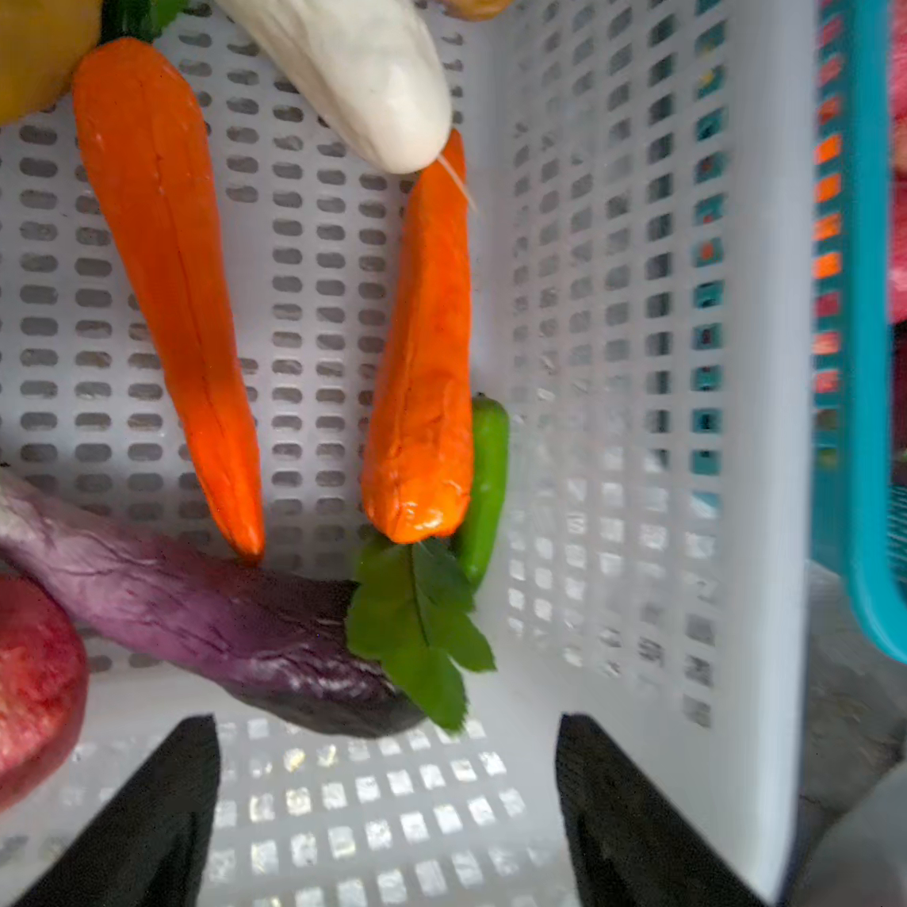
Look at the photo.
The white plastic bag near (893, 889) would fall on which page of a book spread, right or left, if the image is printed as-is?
right

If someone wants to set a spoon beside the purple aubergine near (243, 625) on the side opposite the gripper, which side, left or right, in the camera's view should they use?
left

